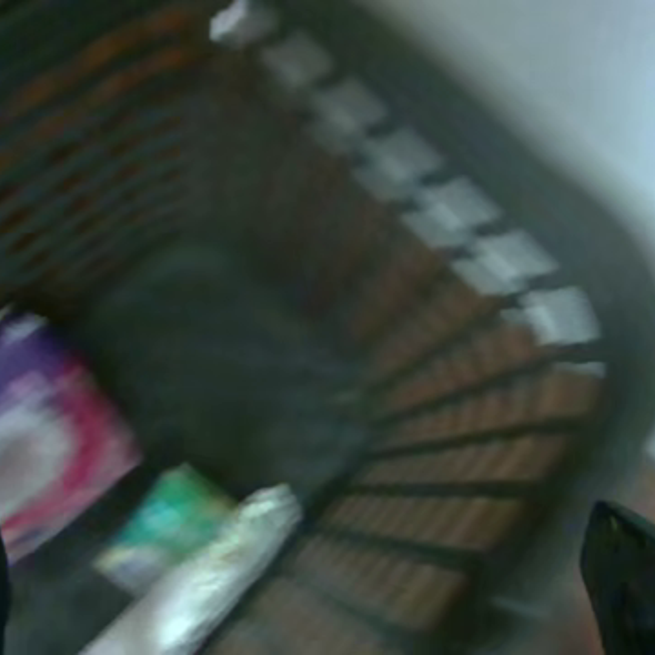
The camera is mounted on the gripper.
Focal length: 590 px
distance from fingertips to the basket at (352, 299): 30.3 centimetres
the green packet z distance from camera: 37.9 centimetres
fingertip-to-green packet lateral offset: left: 7.3 centimetres
